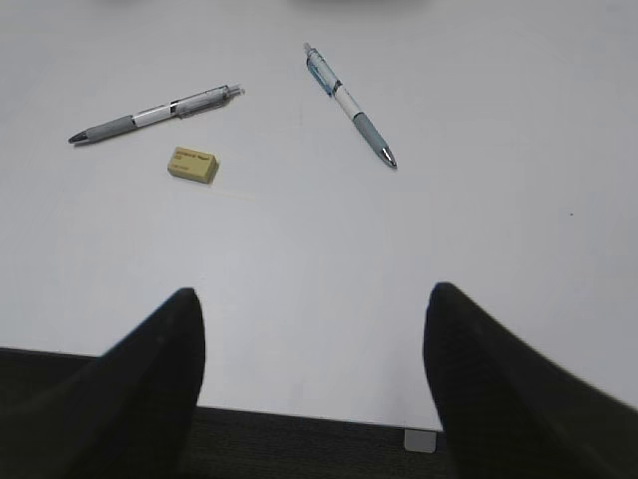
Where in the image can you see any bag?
I can't spot any bag.
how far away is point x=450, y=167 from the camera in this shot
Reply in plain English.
Depth: 389mm.
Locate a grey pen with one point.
x=155, y=112
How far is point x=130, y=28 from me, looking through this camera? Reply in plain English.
Approximately 460mm.
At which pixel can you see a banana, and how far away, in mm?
This image doesn't seem to have a banana in it.
